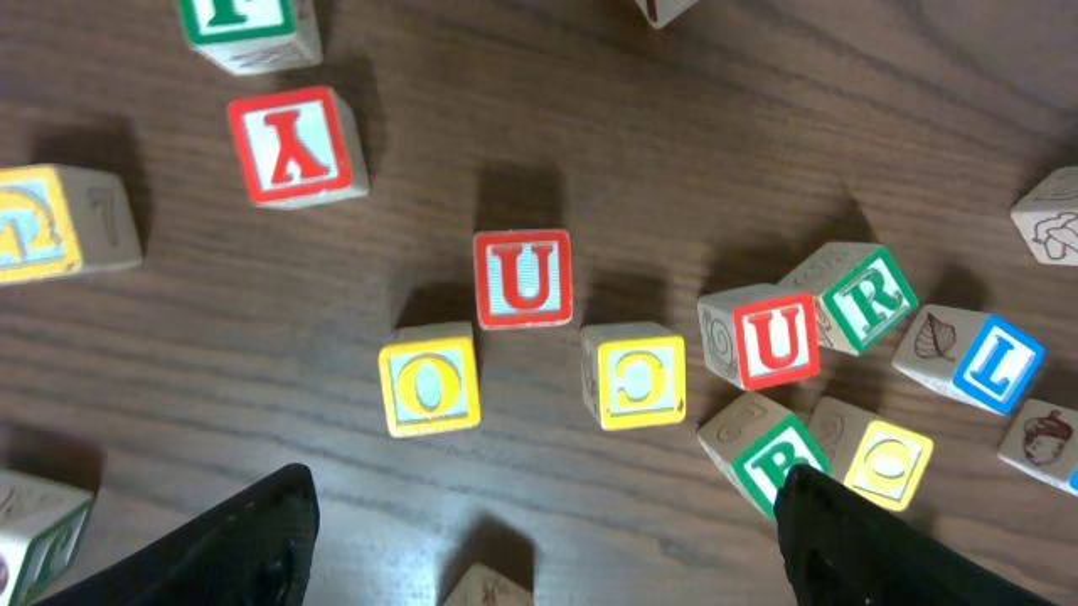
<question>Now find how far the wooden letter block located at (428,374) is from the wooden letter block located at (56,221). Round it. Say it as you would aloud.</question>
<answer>four inches</answer>
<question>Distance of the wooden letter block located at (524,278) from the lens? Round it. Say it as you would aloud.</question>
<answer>seven inches</answer>
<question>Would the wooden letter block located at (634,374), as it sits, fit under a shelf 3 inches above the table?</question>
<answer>yes</answer>
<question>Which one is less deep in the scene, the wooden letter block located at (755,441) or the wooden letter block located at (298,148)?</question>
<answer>the wooden letter block located at (298,148)</answer>
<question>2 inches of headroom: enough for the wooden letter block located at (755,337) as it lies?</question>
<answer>yes</answer>
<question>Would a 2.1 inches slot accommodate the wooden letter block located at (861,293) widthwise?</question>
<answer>yes</answer>
